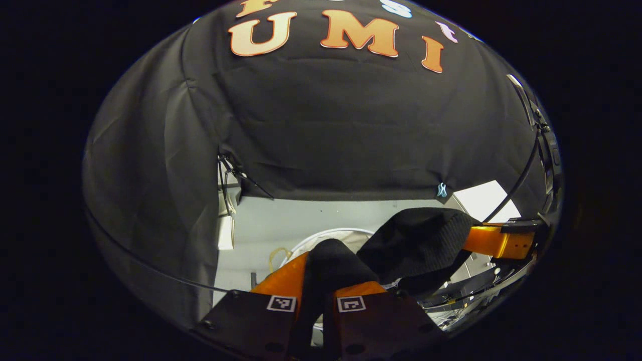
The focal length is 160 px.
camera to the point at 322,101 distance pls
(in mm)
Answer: About 589 mm
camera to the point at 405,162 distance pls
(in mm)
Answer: About 850 mm
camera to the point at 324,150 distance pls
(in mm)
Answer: About 795 mm
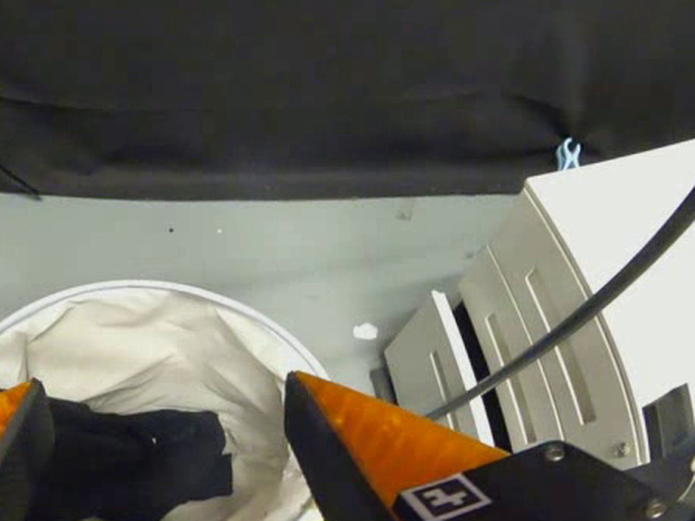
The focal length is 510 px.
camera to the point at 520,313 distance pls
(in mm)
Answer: About 621 mm
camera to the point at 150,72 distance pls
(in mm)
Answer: About 826 mm
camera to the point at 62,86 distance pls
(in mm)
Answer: About 798 mm
